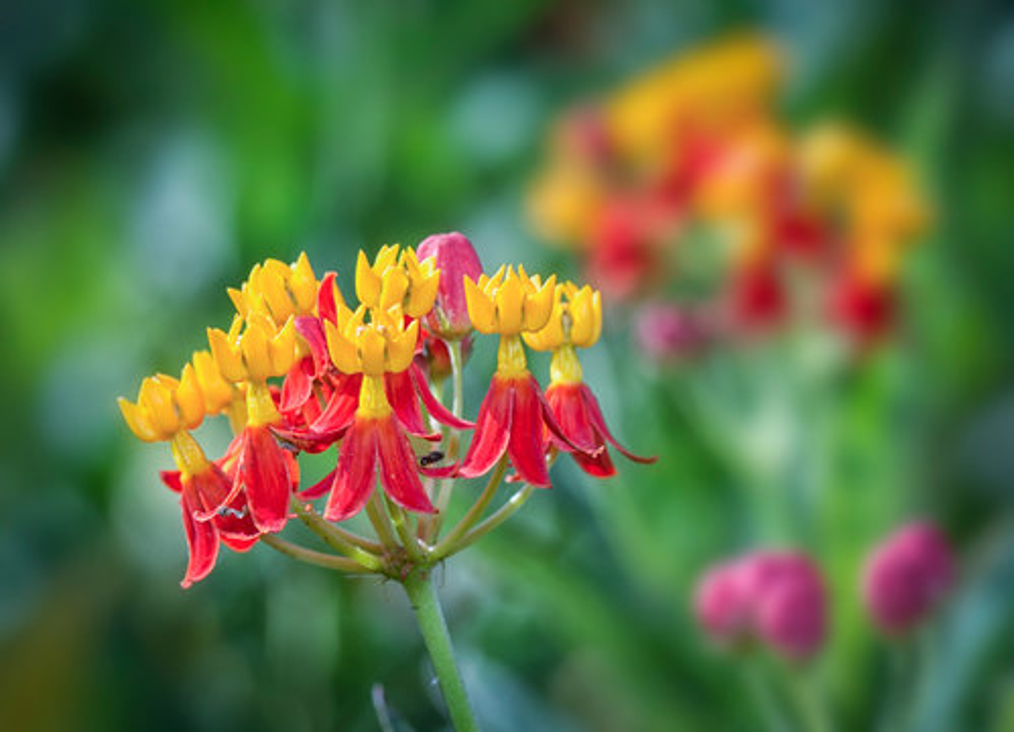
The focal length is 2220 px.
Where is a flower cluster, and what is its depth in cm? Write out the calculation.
Position in the image: (372, 405)
Opposite edges: (141, 438), (592, 344)
Size in the image = √((592 − 141)² + (438 − 344)²) = 461 px
Actual size ≈ 4.0 cm
Distance = focal length × actual size / size in the image = 2220 × 4.0 / 461 = 19.3 cm
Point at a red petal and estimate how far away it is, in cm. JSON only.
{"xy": [265, 478], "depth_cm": 18.6}
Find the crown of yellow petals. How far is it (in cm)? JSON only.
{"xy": [511, 301], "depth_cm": 19.3}
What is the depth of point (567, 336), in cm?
20.0
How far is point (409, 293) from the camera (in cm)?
19.2
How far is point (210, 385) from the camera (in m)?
0.196
